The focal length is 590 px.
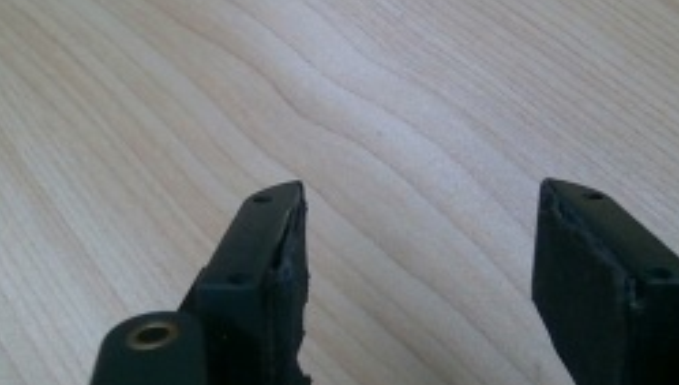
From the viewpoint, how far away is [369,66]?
179 millimetres

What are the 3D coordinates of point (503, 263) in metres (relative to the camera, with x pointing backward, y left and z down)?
(-0.152, -0.043, 0.018)

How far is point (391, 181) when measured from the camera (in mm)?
164

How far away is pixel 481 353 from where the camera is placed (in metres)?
0.144

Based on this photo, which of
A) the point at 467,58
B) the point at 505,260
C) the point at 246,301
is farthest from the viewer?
the point at 467,58

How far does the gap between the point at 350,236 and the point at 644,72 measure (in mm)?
100

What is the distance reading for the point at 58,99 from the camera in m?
0.184

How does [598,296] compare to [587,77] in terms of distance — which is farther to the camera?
[587,77]

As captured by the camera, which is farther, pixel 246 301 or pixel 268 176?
pixel 268 176

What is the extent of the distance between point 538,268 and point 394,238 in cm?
6.2

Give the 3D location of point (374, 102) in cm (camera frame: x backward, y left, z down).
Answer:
(-17.4, -1.1, -2.6)

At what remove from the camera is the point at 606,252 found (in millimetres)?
74

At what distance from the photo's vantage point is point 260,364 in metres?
0.072

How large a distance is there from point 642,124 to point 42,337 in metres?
0.172

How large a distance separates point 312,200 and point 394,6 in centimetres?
7.0

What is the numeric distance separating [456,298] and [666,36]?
0.343 feet

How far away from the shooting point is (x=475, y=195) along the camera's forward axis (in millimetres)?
160

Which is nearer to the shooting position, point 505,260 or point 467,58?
point 505,260

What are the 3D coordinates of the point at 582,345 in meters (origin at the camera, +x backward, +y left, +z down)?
(-0.081, -0.034, 0.021)

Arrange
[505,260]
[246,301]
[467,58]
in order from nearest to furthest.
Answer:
[246,301] < [505,260] < [467,58]

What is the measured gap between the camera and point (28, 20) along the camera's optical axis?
19.7 centimetres

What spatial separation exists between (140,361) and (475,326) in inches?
3.97

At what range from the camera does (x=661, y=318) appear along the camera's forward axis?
2.65 inches
